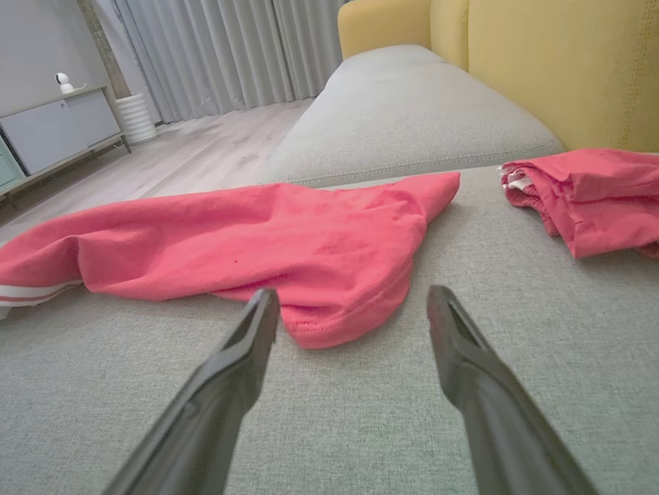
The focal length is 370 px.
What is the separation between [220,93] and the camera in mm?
3811

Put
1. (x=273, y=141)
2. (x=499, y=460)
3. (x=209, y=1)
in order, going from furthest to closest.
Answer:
1. (x=209, y=1)
2. (x=273, y=141)
3. (x=499, y=460)

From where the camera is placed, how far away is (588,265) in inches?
9.33

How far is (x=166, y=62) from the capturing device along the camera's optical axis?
3.73 metres

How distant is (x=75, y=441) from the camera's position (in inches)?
8.14

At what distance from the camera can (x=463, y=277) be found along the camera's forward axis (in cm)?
25.0

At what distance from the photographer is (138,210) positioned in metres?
0.34

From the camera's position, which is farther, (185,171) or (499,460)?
(185,171)

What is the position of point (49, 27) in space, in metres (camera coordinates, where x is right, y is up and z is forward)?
(-2.002, 1.575, 2.722)

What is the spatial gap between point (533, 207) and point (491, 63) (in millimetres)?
1000

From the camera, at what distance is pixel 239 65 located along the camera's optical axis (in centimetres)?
365.9

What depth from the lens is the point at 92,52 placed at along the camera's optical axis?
3.07 m

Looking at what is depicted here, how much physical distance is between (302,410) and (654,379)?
17.7cm

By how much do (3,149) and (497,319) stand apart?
8.583ft

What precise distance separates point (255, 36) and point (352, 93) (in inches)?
116.75

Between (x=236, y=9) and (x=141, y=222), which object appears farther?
(x=236, y=9)

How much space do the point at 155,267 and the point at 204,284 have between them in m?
0.07

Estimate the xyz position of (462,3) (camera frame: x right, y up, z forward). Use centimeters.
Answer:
(51.9, 95.0, 144.2)

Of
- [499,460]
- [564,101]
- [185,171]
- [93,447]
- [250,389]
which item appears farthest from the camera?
[185,171]

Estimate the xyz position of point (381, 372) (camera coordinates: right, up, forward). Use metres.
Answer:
(0.029, -0.070, 0.200)

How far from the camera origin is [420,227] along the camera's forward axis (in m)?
0.27

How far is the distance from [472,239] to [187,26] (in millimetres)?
4091

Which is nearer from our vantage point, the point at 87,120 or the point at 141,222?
the point at 141,222
